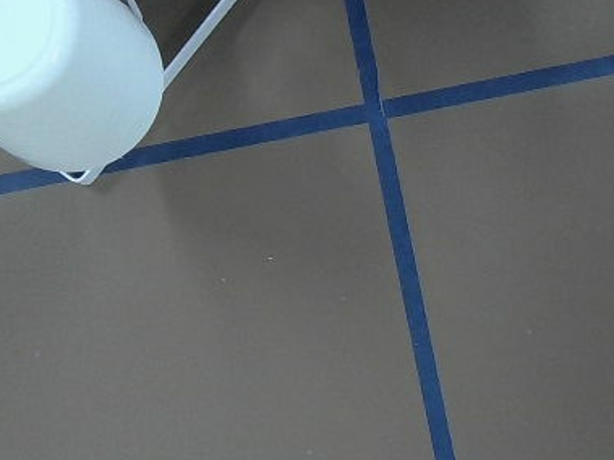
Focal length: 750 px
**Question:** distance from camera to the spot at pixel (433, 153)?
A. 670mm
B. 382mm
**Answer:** B.

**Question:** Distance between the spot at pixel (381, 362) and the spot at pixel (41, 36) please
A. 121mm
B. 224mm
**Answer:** B.

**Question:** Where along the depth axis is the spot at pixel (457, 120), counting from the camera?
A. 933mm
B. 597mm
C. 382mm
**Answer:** C.

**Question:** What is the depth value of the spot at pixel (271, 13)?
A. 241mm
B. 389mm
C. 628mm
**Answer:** B.

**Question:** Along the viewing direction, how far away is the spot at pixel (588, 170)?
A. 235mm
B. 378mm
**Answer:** B.

